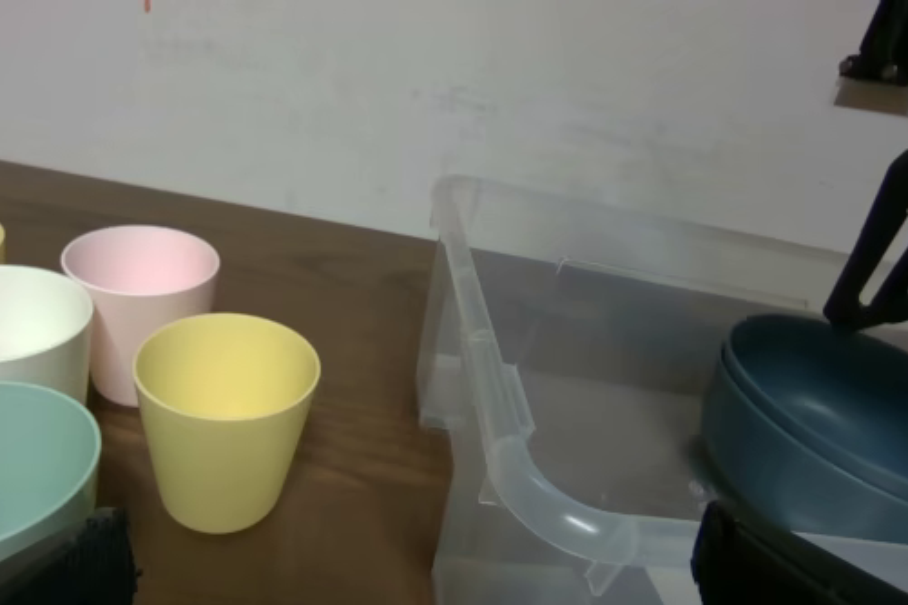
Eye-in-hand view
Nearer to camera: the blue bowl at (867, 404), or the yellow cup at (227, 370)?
The closer one is the yellow cup.
